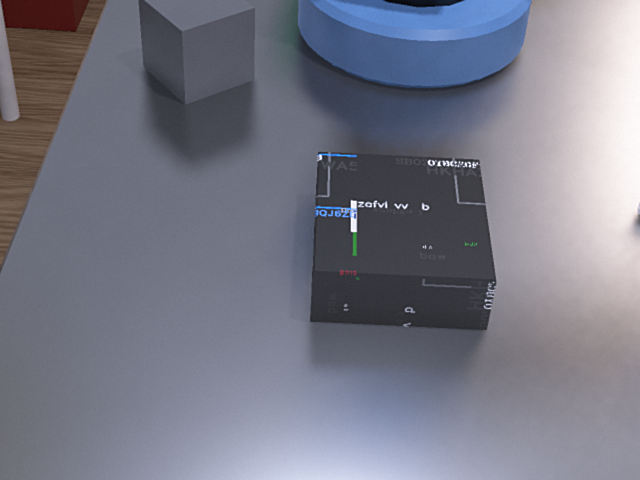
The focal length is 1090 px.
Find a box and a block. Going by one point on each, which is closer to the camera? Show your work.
Box: at (401, 242), depth ≈ 44.0 cm
Block: at (198, 45), depth ≈ 54.1 cm
Depths: 44.0 < 54.1
Closer: box
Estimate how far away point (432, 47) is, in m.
0.557
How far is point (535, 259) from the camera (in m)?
0.479
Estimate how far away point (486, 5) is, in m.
0.577
